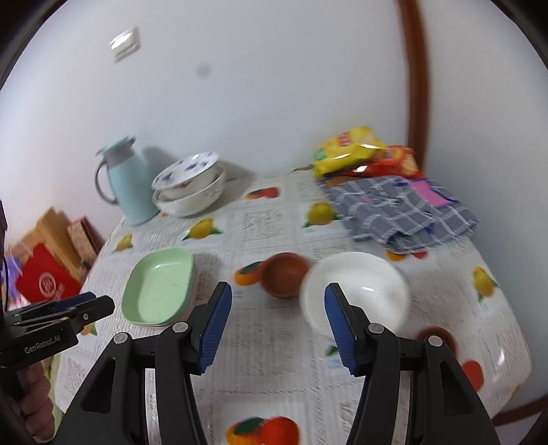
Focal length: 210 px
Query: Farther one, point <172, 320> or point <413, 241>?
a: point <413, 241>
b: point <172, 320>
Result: a
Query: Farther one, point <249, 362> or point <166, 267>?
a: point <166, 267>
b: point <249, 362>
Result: a
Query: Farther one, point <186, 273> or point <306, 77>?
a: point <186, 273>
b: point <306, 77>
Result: b
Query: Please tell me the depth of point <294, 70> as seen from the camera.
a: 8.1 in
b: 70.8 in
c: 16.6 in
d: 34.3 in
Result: c
